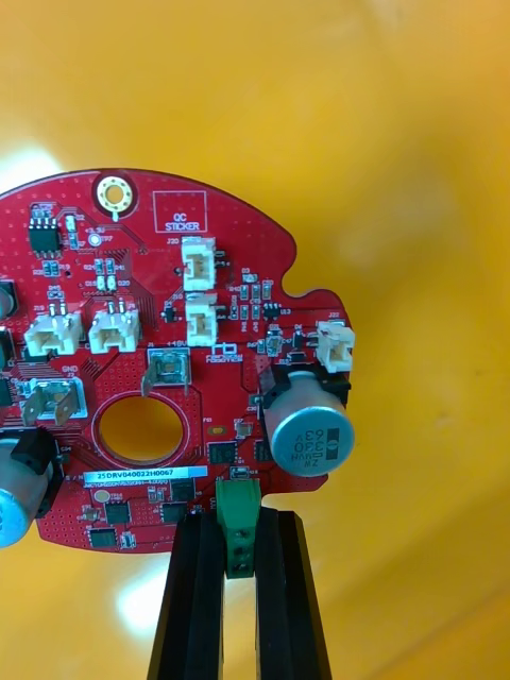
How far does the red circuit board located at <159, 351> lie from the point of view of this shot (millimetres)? approximately 90 mm
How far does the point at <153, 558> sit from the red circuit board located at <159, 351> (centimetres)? approximately 7.9 cm
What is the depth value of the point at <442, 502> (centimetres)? approximately 14.1 cm
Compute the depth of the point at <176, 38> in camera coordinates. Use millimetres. approximately 102 mm
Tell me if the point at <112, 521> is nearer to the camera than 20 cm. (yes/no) yes
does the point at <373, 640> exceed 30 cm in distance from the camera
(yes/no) no
